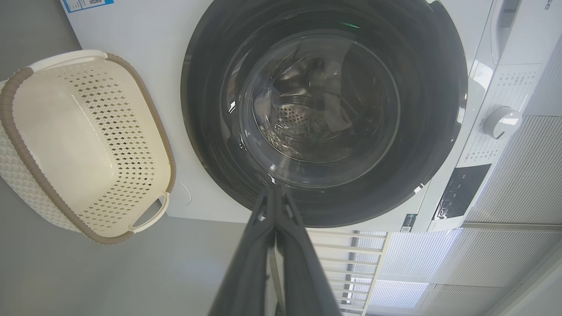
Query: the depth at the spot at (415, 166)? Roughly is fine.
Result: 36 cm, roughly.
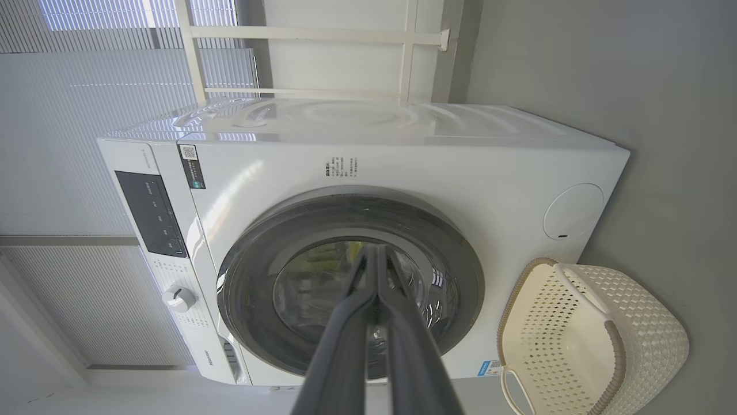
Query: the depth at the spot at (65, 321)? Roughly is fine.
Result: 157 cm, roughly.
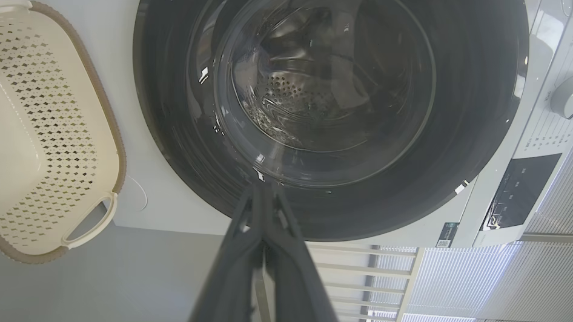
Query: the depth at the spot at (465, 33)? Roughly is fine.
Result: 29 cm, roughly.
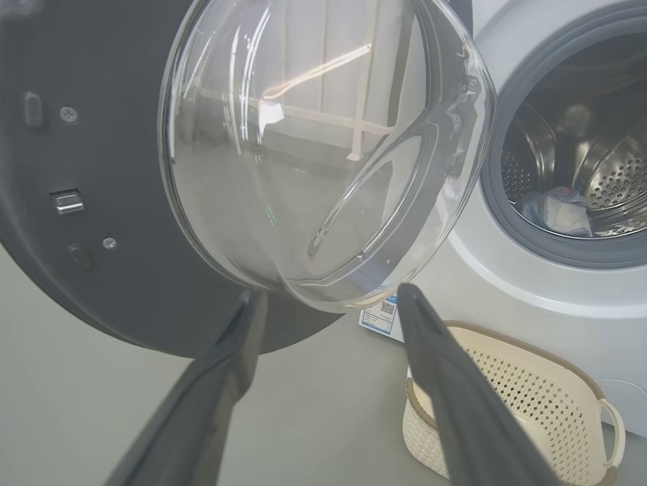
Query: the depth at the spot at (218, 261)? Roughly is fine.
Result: 25 cm, roughly.
